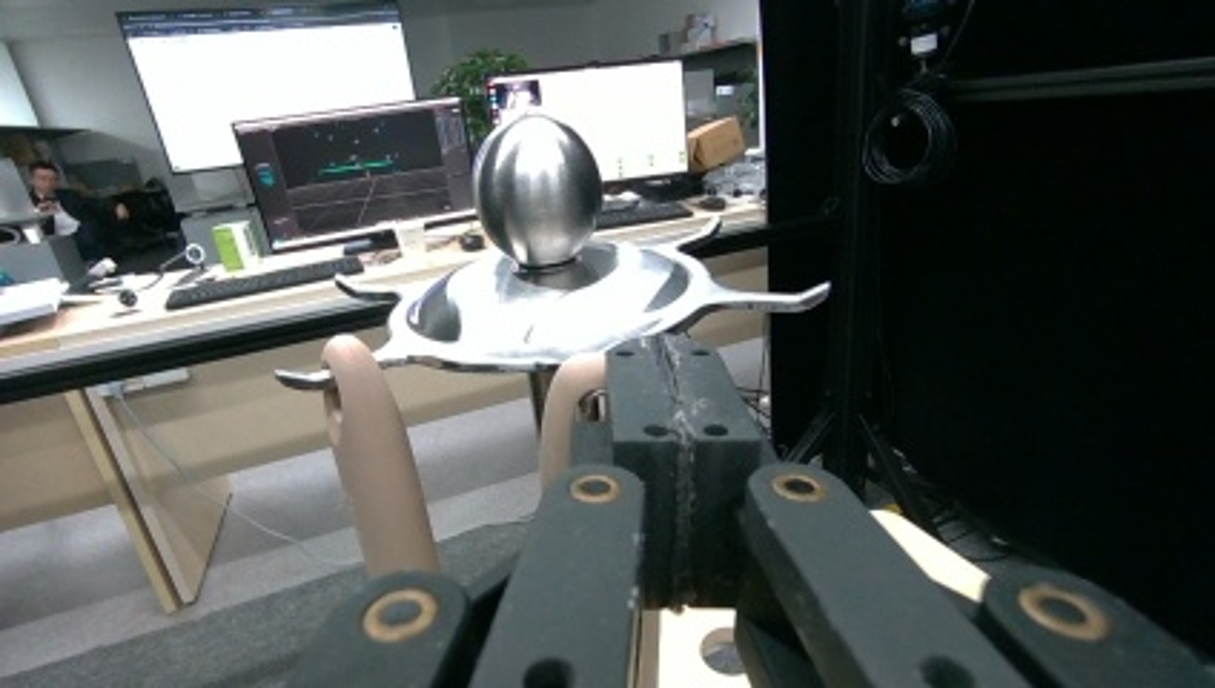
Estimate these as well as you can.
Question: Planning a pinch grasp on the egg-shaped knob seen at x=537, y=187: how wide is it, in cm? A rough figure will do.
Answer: My estimate is 3 centimeters.

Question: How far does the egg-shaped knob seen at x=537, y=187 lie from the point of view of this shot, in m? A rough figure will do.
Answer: Estimated at 0.14 meters.

